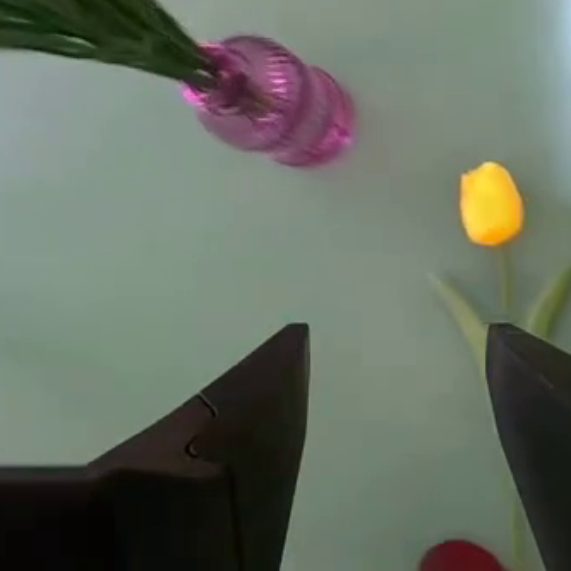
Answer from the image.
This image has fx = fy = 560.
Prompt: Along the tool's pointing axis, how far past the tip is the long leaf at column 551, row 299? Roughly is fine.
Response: about 197 millimetres

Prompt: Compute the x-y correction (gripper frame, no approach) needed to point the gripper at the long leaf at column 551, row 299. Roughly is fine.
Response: right by 100 millimetres, then down by 79 millimetres

